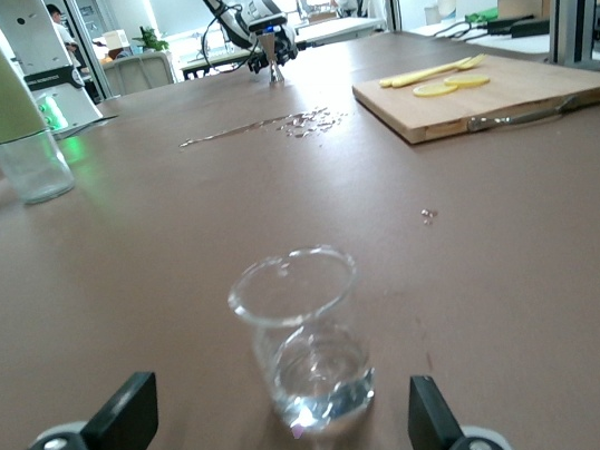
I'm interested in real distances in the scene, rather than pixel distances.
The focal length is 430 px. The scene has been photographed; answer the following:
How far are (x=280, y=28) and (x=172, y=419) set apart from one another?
40.84 inches

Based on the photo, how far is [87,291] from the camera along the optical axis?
32.0 cm

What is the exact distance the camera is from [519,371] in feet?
0.563

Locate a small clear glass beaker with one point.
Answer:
(302,342)

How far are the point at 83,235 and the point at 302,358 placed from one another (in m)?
0.313

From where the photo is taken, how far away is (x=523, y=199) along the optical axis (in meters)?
0.294

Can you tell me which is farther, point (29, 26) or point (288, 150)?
point (29, 26)

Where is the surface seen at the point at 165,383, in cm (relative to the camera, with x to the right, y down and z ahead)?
(-6.6, 7.9, 21.5)

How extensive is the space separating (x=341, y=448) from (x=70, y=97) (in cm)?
116.1

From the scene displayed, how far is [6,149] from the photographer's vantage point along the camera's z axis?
0.547 m

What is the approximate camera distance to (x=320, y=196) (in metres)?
0.381

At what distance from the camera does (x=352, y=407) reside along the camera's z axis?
0.567 feet

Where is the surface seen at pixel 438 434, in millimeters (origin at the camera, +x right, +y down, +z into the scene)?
(37, 57, 114)

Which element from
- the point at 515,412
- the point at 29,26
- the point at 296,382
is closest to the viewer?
the point at 515,412

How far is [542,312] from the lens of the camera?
19.7 centimetres

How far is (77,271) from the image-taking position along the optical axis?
35.6 centimetres

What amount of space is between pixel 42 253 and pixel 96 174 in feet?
0.855

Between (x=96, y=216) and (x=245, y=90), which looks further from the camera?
(x=245, y=90)
